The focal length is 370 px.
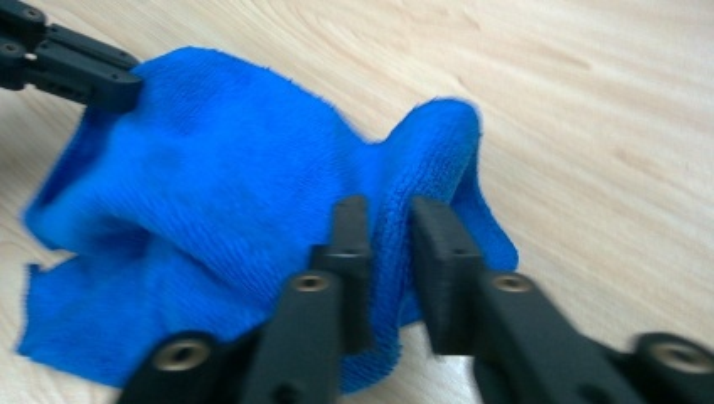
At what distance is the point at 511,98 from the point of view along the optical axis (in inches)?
8.03

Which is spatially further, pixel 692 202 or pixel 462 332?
pixel 692 202

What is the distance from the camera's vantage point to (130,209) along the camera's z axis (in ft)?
0.401

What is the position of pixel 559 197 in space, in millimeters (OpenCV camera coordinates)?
(95, -2, 169)

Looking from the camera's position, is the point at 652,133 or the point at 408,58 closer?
the point at 652,133

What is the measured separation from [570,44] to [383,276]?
0.214m

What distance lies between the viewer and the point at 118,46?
26.9cm

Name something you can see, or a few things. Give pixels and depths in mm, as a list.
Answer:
- cloth (209, 209): 124 mm

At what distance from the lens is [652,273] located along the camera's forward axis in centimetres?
14.8

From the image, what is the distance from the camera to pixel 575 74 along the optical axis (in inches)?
8.22

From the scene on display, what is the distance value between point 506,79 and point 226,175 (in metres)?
0.164

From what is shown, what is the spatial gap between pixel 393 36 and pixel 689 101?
169 millimetres

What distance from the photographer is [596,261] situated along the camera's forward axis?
15.2 centimetres

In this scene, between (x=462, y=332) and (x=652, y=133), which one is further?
(x=652, y=133)

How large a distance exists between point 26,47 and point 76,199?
0.278 ft

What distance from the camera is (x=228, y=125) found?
178mm

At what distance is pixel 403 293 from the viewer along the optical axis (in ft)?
0.309

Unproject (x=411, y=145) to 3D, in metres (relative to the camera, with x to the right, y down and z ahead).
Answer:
(0.018, -0.018, 0.117)
